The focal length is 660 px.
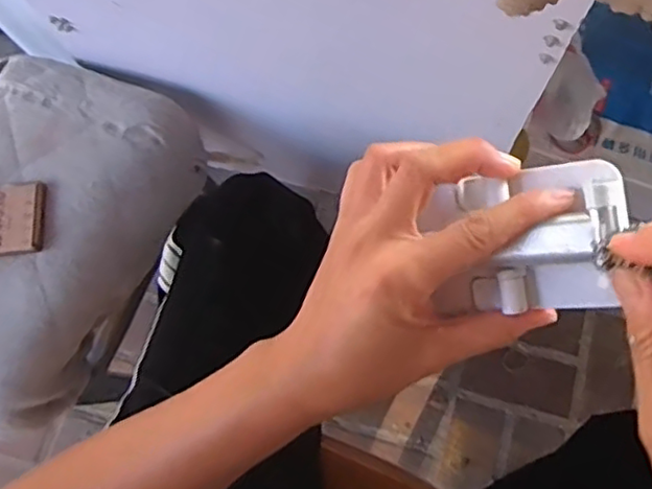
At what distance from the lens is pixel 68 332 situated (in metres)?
0.750

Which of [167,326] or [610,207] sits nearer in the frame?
[610,207]

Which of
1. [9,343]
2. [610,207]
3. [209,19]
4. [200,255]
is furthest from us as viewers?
[209,19]

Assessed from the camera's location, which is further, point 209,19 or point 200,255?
point 209,19

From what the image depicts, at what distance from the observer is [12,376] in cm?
71.8

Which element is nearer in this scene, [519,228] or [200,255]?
[519,228]

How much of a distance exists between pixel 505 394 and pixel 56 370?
2.147 feet

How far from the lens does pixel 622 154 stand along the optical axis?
39.60 inches

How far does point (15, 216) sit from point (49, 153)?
0.079 meters

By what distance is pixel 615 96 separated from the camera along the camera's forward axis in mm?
1046

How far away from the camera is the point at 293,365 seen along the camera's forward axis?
0.326 meters

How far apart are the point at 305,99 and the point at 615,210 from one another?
68.2 cm

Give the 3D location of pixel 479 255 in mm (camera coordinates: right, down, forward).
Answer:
(67, 4, 282)

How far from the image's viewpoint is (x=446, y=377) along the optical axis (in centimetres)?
108.4

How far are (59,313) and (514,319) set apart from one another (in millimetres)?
558

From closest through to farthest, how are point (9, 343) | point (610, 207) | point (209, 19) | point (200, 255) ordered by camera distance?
point (610, 207), point (200, 255), point (9, 343), point (209, 19)

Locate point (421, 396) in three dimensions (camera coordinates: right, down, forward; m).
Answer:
(0.158, 0.238, 1.084)

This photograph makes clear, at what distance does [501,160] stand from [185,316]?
42.7cm

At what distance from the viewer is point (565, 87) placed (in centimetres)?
99.6

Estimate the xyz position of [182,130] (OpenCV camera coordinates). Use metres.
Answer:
(-0.164, -0.137, 0.783)

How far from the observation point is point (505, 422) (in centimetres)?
105.8

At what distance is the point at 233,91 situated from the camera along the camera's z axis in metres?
0.884

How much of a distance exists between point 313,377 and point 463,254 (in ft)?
0.306
